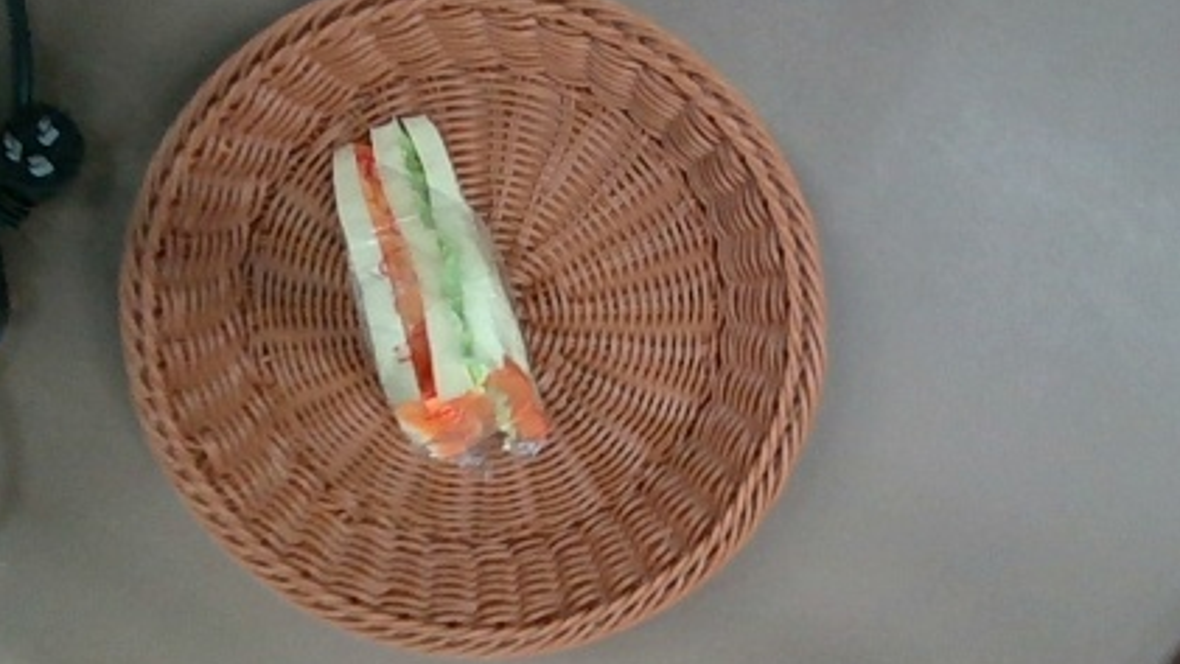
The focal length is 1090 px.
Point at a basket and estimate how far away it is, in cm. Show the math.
Position in the image: (640, 200)
Endpoints: (224, 63), (724, 562)
Size in the image = sqrt((724 - 224)^2 + (562 - 63)^2) = 706 px
True size ≈ 29.5 cm
Distance = focal length * true size / size in the image = 1090 * 29.5 / 706 = 45.5 cm
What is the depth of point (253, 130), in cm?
45.8
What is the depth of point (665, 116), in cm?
46.2
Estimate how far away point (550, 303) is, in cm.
49.1
